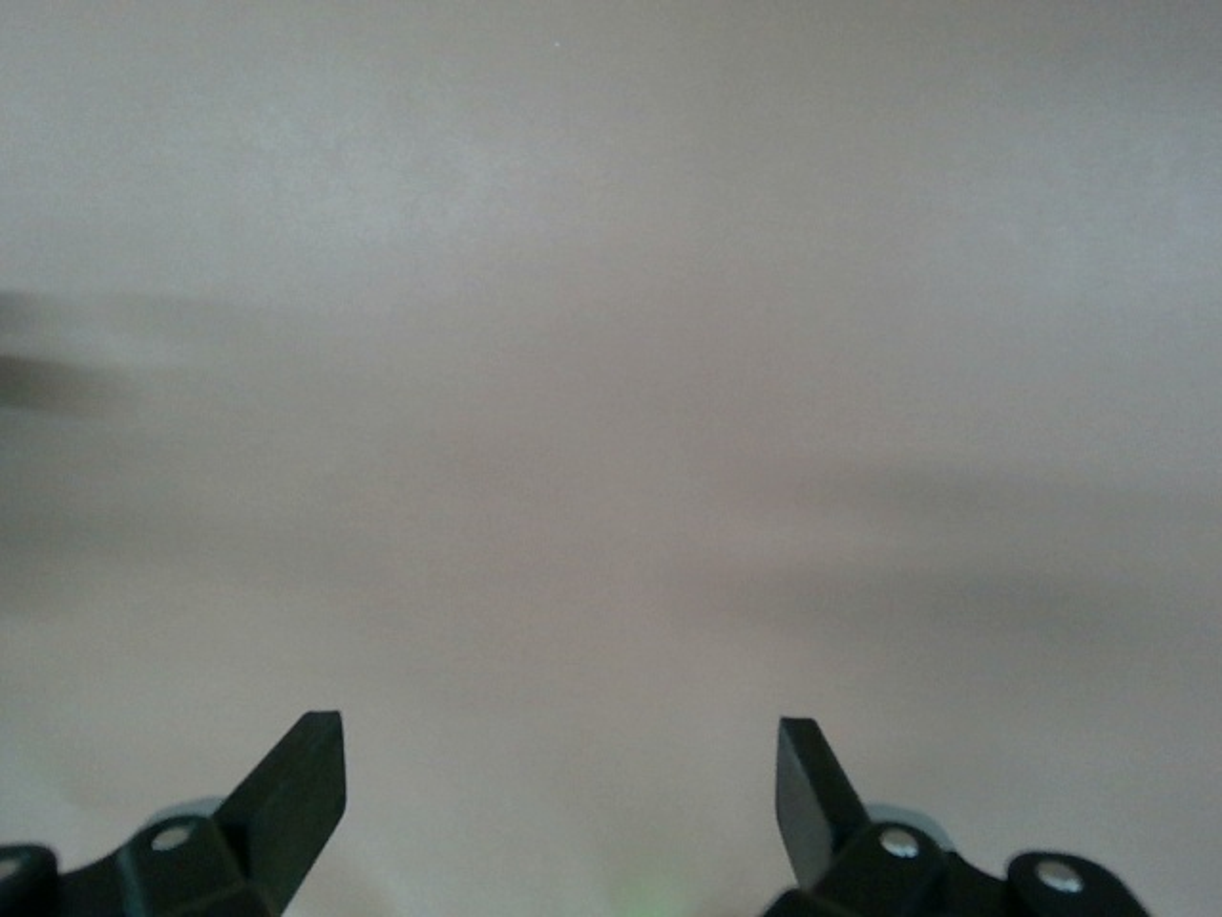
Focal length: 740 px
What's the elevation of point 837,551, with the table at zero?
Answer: ~0.0 cm
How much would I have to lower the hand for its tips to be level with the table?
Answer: ~39.9 cm
